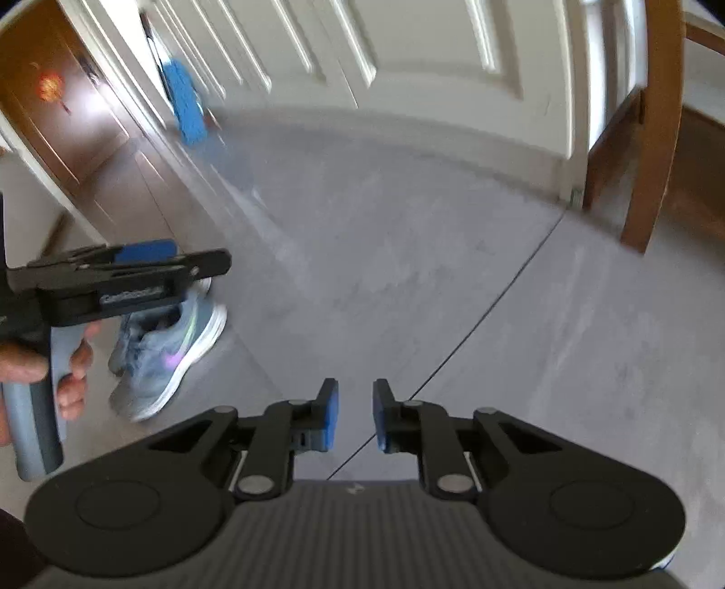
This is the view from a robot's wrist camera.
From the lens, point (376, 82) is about 46.4 centimetres away.
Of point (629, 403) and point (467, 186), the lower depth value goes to point (629, 403).
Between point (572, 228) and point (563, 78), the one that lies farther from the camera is point (572, 228).
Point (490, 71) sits 30.8 centimetres from the camera.
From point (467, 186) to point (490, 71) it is 18.7 centimetres.
